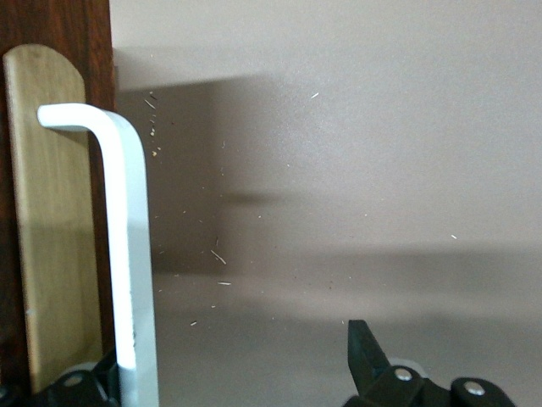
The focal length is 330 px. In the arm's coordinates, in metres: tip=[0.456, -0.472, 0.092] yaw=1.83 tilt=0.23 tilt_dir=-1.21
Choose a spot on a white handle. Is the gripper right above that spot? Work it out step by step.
White handle: at (117, 137)
Spot straight below the gripper: (290, 270)
Error right in the image ≈ -0.026 m
Error up in the image ≈ 0.091 m
Image right, in the arm's axes = (cos(yaw), sin(yaw)) = (cos(1.83), sin(1.83)) = (-0.256, 0.967)
Image up, in the arm's axes = (-sin(yaw), cos(yaw)) = (-0.967, -0.256)
Move = error right · image right + error up · image up = -0.026 · (-0.256, 0.967) + 0.091 · (-0.967, -0.256) = (-0.081, -0.048) m
New position = tip + move = (0.456, -0.472) + (-0.081, -0.048) = (0.375, -0.520) m
Length of the move = √((-0.081)² + (-0.048)²) = 0.094 m
Lined up (within 0.02 m)? 0.094 ≥ 0.02, so no
